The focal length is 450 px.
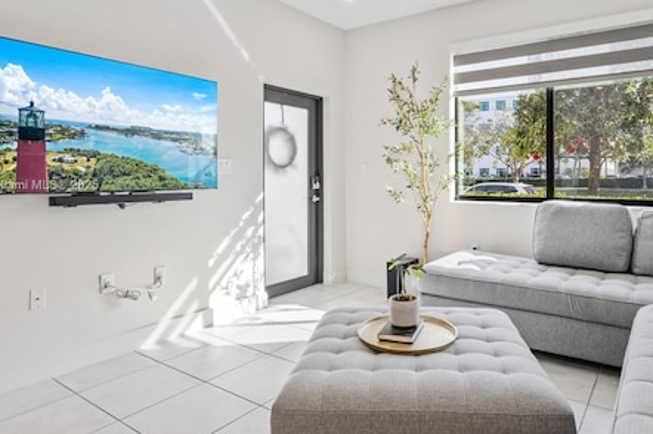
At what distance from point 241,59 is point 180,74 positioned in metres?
0.62

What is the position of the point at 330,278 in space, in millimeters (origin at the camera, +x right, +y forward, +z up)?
(62, 4766, -622)

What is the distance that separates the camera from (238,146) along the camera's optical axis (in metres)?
3.78

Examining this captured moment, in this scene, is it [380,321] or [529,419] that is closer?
[529,419]

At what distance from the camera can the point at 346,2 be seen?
12.9 ft

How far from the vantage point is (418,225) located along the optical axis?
4307mm

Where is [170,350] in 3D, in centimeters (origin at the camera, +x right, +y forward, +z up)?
(-101, 323, -87)

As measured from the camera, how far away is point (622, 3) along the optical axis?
3.03 metres

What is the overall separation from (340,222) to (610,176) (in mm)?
2592

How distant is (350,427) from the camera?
1.46 meters

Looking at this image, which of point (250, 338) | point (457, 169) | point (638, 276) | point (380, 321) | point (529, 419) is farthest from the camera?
point (457, 169)

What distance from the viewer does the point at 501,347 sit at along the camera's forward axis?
5.94ft

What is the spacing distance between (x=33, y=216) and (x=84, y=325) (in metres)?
0.73

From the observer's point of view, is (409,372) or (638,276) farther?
(638,276)

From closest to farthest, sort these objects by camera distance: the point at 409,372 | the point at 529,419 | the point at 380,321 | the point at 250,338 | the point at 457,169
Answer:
the point at 529,419
the point at 409,372
the point at 380,321
the point at 250,338
the point at 457,169

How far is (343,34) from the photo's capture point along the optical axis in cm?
471

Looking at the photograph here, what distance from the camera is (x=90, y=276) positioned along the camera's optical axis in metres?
3.00

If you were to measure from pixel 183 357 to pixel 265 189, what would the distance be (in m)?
1.62

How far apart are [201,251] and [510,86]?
285 cm

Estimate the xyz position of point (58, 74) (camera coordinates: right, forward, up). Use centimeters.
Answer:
(-147, 268, 80)

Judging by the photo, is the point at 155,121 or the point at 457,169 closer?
the point at 155,121

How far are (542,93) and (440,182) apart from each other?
117 centimetres

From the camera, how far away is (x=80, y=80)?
2.76 metres
